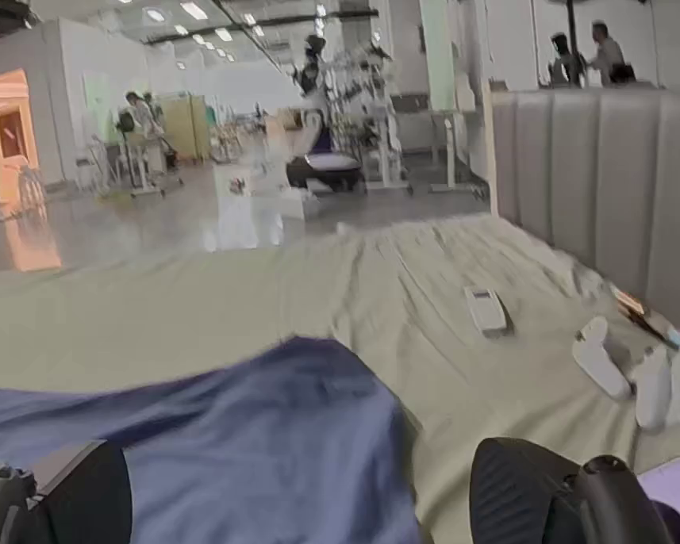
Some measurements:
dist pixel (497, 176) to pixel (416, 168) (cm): 408
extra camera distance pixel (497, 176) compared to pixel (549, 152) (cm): 29
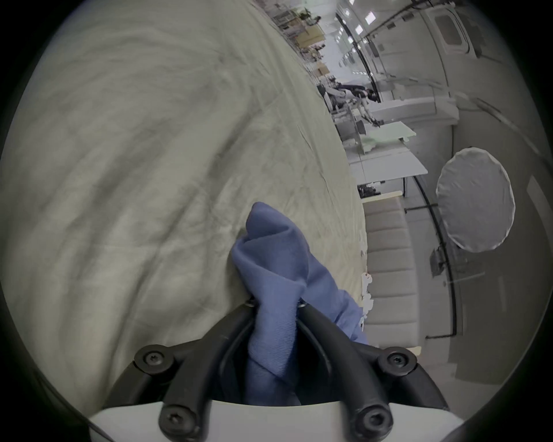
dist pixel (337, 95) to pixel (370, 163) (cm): 180
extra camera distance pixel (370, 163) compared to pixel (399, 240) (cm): 204
